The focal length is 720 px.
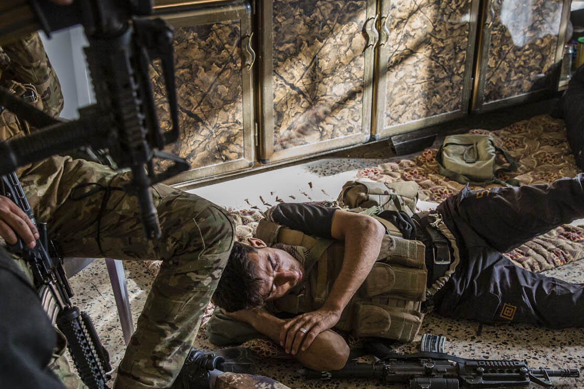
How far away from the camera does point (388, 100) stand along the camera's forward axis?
145 inches

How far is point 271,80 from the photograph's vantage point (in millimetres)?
3288

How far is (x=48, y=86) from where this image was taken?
81.1 inches

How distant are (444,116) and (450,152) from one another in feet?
0.95

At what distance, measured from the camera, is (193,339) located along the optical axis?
1919mm

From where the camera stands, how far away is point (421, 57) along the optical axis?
3667 mm

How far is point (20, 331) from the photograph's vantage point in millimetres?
1037

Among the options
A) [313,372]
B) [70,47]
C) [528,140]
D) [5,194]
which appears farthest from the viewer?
[528,140]

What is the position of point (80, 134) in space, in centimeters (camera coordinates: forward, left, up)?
(113, 33, 9)

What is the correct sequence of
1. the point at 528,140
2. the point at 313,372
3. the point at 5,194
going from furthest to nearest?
the point at 528,140 → the point at 313,372 → the point at 5,194

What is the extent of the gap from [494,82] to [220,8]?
169 cm

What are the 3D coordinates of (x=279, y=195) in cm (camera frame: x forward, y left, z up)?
(344, 6, -1)

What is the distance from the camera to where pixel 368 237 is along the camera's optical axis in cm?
226

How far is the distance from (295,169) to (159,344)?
194 centimetres

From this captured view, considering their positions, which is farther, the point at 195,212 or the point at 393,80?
the point at 393,80

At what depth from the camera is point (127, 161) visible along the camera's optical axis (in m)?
1.16

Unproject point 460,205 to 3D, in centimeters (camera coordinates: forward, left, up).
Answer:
(253, -59, -4)

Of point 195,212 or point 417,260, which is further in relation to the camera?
point 417,260

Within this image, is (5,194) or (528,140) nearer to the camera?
(5,194)

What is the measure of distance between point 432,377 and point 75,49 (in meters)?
2.19

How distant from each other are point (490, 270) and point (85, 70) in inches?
83.6

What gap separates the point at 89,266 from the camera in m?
2.90

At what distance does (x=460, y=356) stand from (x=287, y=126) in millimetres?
1514
